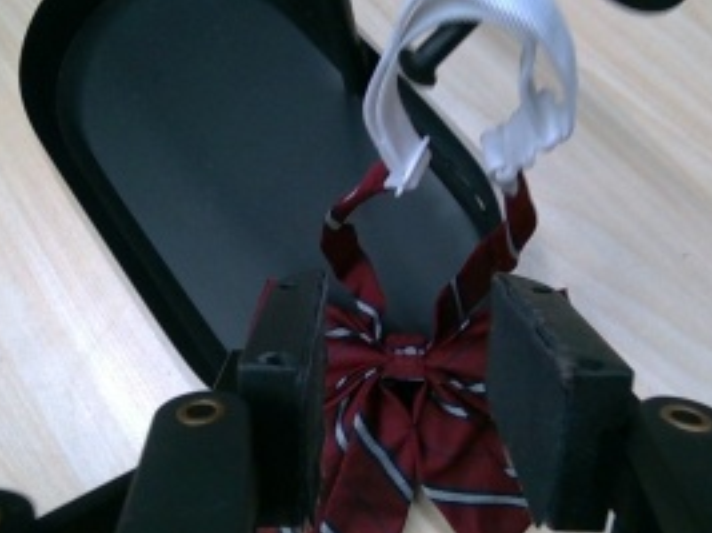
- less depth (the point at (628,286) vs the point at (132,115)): the point at (628,286)
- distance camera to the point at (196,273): 28.7 cm
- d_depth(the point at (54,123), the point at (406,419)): 9.9 cm
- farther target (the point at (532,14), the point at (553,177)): the point at (553,177)
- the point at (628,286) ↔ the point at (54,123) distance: 31.0 cm
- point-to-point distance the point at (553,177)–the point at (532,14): 19.5 cm
